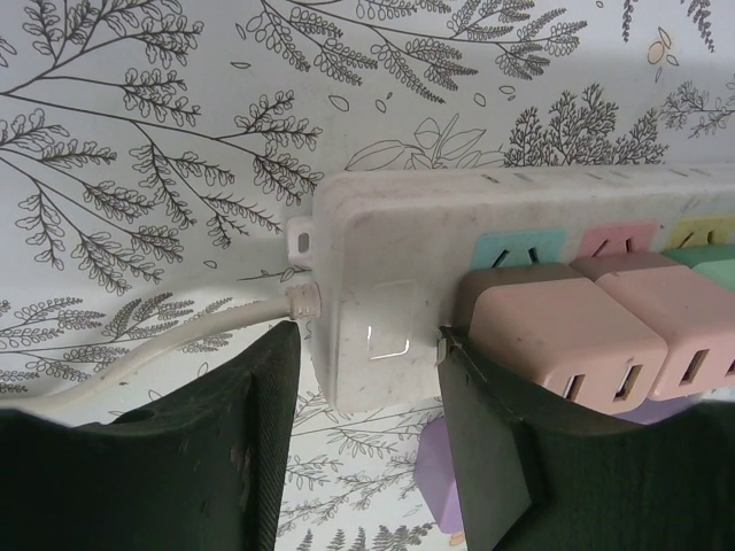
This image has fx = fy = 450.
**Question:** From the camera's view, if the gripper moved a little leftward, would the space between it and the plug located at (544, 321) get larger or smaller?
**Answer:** Larger.

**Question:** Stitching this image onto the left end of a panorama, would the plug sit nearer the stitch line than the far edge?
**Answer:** Yes.

